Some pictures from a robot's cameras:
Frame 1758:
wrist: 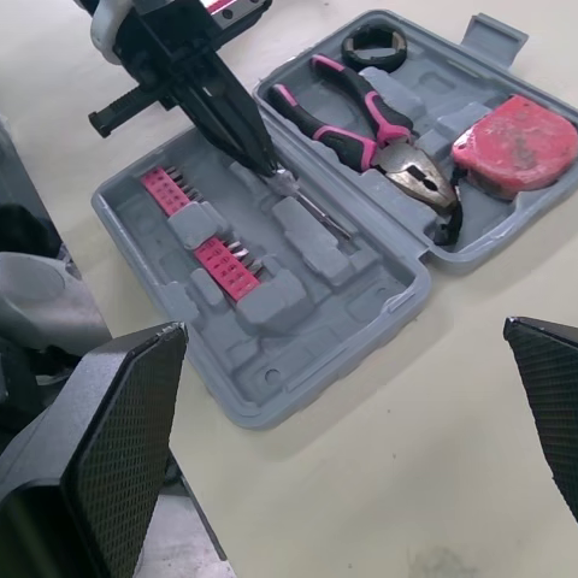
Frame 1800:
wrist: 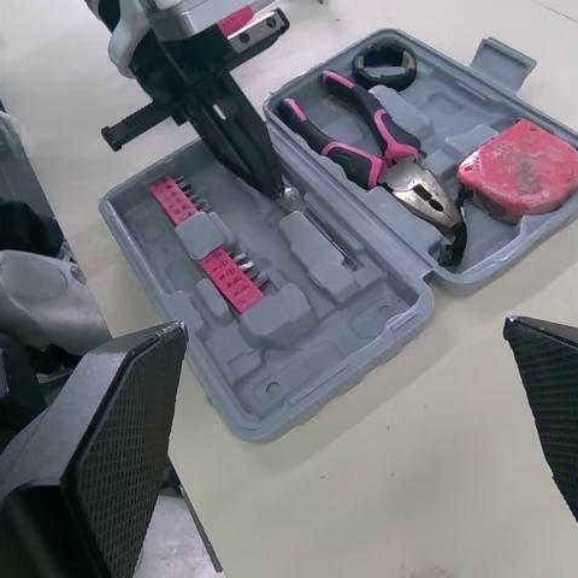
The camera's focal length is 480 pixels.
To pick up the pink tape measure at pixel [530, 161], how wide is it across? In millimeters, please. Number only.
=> 59
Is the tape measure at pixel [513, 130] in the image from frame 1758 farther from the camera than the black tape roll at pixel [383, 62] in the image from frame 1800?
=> no
